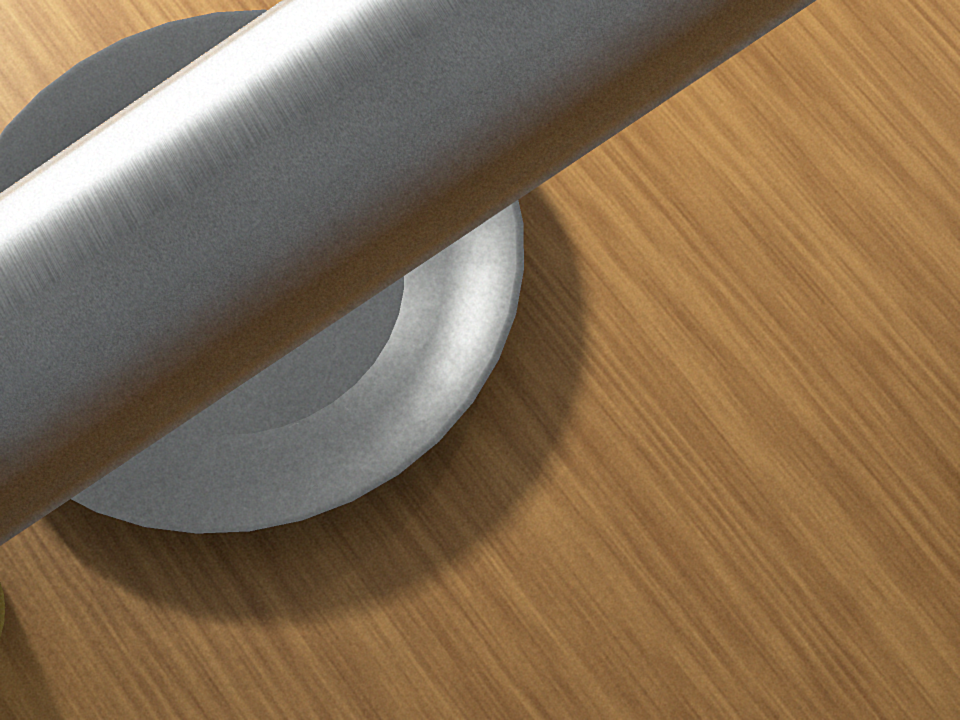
Please identify which of point (427, 52) and point (414, 291) is nearest the camera.
(A) point (414, 291)
(B) point (427, 52)
Answer: B
How far back from the lens is point (302, 279)?
(A) 30.4 centimetres
(B) 161.4 centimetres
(C) 92.5 centimetres
(D) 53.0 centimetres
Answer: D
Can you see whether point (327, 66) or point (61, 545) is farther from the camera?
(A) point (61, 545)
(B) point (327, 66)
Answer: A
What's the range from the camera to point (177, 505)?
(A) 47.8 centimetres
(B) 67.3 centimetres
(C) 94.9 centimetres
Answer: C
Camera-to-point (196, 483) range?
(A) 95.8 centimetres
(B) 20.8 centimetres
(C) 44.7 centimetres
Answer: A
